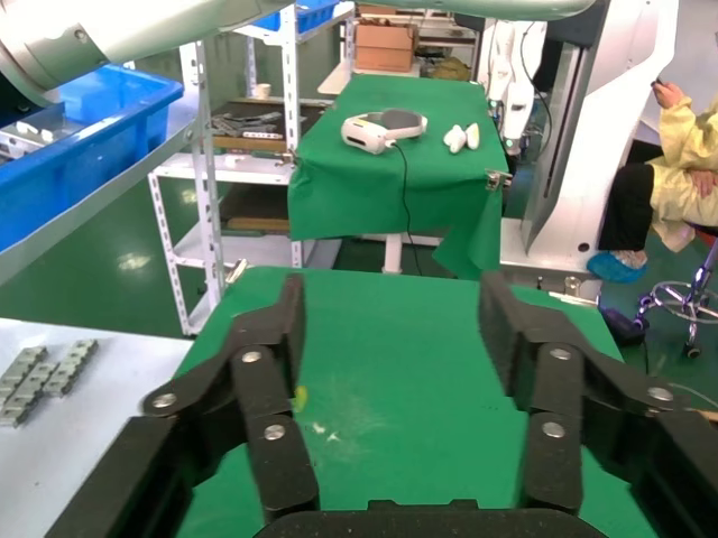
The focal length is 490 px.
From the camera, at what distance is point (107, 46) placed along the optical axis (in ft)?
1.074

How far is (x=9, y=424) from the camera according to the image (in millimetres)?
599

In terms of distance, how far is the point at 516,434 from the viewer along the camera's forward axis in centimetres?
53.1

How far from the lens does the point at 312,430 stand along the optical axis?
20.51 inches

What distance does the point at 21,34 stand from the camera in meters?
0.305
